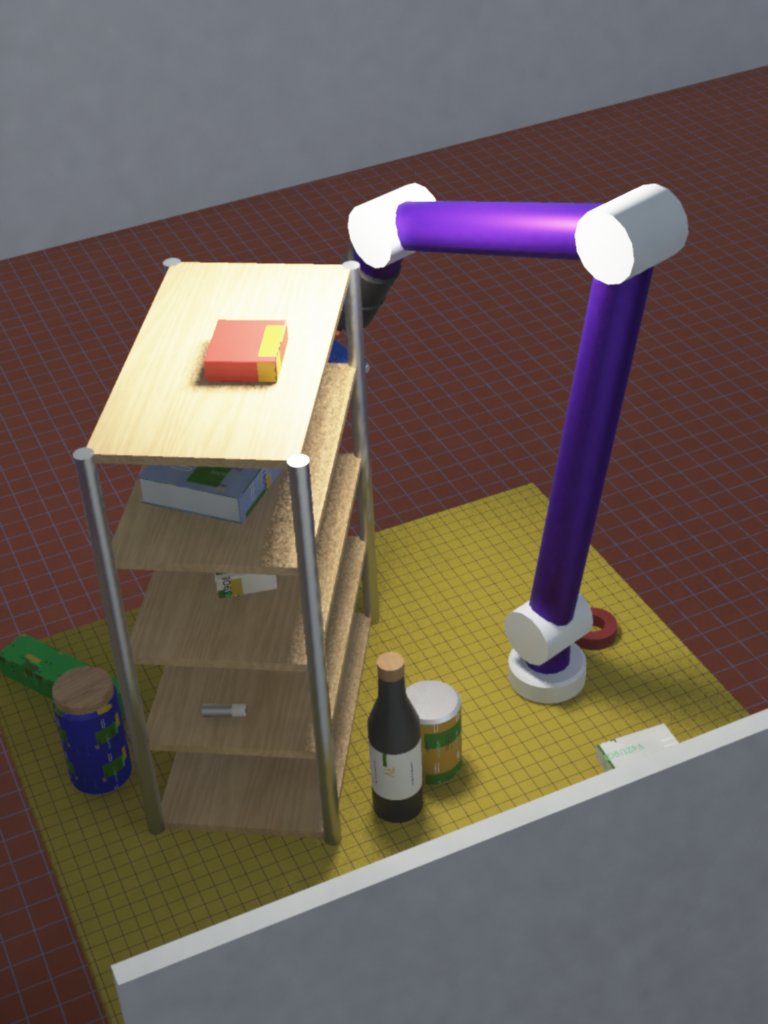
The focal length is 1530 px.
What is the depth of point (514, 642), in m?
1.930
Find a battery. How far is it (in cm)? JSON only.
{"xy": [224, 710], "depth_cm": 174.2}
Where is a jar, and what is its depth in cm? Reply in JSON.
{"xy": [91, 730], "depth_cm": 178.5}
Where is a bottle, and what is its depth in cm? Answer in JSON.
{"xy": [394, 746], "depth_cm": 172.4}
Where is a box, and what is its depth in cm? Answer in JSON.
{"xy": [246, 350], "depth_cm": 157.4}
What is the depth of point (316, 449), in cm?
170.4
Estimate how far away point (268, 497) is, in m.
1.636
